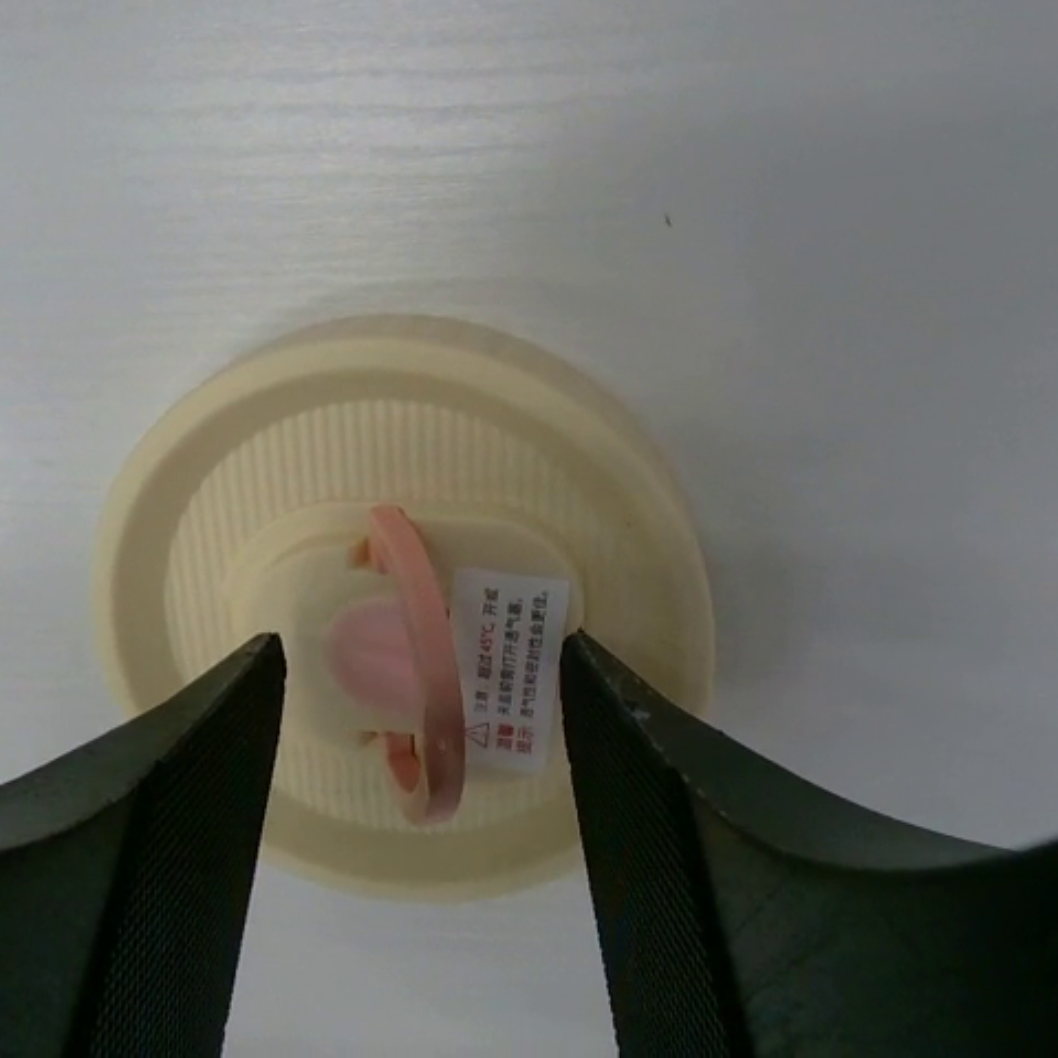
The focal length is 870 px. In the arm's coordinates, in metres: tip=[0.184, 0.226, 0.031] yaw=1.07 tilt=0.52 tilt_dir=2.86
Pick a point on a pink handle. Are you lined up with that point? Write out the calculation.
Pink handle: pixel (426, 765)
Where the gripper would land: (416, 653)
Gap right in the image ≈ 0.003 m
Gap up in the image ≈ -0.016 m
Image right, in the arm's axes = (cos(yaw), sin(yaw)) = (cos(1.07), sin(1.07)) = (0.480, 0.877)
Image up, in the arm's axes = (-sin(yaw), cos(yaw)) = (-0.877, 0.480)
Move = gap right × image right + gap up × image up = 0.003 × (0.480, 0.877) + (-0.016) × (-0.877, 0.480) = (0.015, -0.005) m
Goal = tip + move = (0.184, 0.226) + (0.015, -0.005) = (0.199, 0.221) m
Length of the move = √(0.015² + (-0.005)²) = 0.016 m
Lined up (within 0.02 m)? 0.016 < 0.02, so yes
